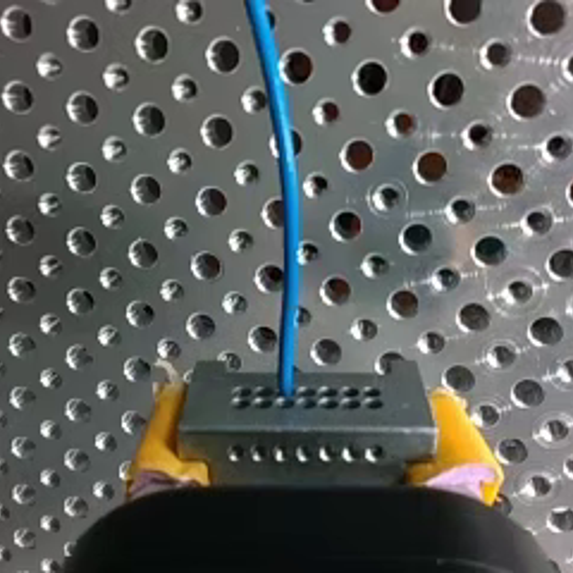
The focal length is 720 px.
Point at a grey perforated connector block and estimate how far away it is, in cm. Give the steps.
Pixel: (340, 435)
Edges: (180, 423), (433, 423)
Size in the image = 433 - 180 = 253 px
True size ≈ 4.0 cm
Depth = focal length · true size / size in the image = 720 · 4.0 / 253 = 11.4 cm
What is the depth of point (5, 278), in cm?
23.2
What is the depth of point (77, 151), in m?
0.21
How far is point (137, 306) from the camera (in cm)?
23.0
